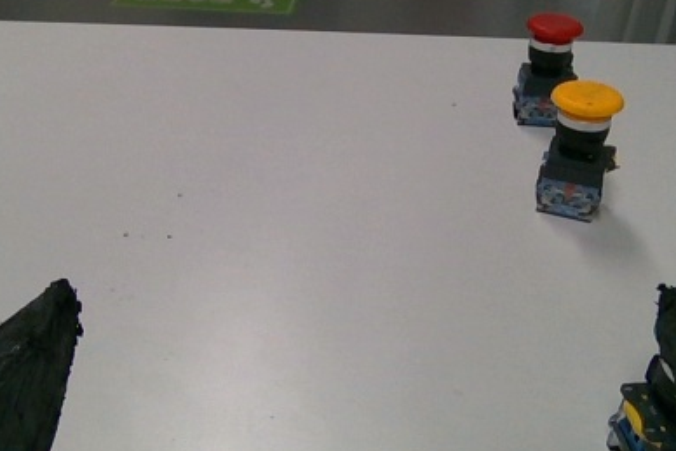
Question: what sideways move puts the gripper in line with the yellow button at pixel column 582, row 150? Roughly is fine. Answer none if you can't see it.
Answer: Right by 146 millimeters

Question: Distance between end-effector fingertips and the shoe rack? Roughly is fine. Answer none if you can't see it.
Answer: none

